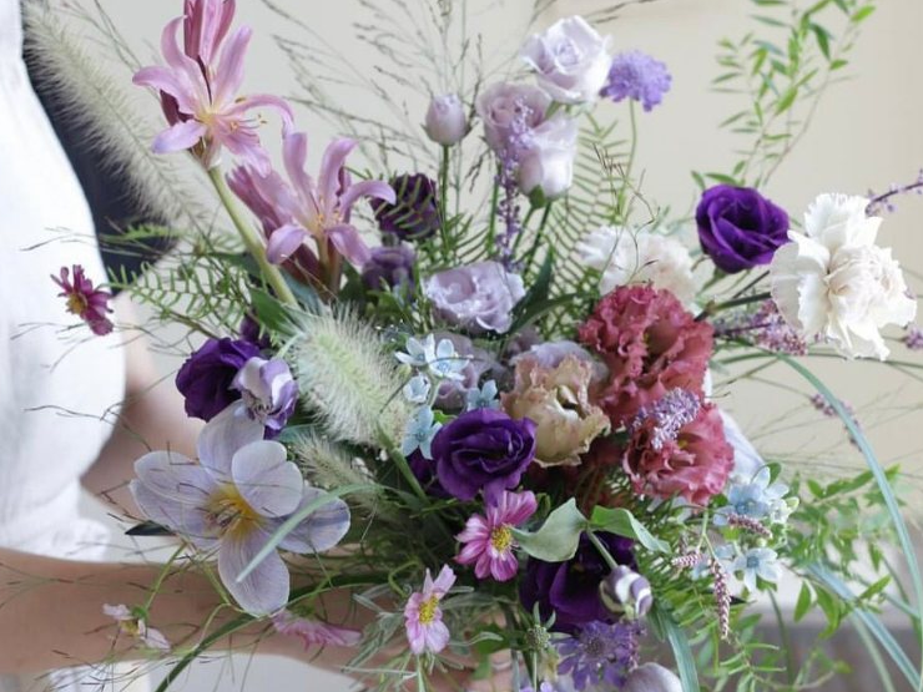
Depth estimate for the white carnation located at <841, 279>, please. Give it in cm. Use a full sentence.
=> Looking through the camera, the white carnation located at <841, 279> is about 90.2 cm away.
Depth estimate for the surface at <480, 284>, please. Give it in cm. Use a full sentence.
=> Looking through the camera, the surface at <480, 284> is about 95.2 cm away.
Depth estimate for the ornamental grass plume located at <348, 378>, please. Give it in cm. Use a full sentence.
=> Looking through the camera, the ornamental grass plume located at <348, 378> is about 87.4 cm away.
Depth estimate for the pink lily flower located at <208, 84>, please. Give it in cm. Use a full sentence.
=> Looking through the camera, the pink lily flower located at <208, 84> is about 88.9 cm away.
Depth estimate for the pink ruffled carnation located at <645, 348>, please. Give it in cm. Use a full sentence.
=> Looking through the camera, the pink ruffled carnation located at <645, 348> is about 91.3 cm away.
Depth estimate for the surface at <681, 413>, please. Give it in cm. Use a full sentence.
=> Looking through the camera, the surface at <681, 413> is about 88.6 cm away.
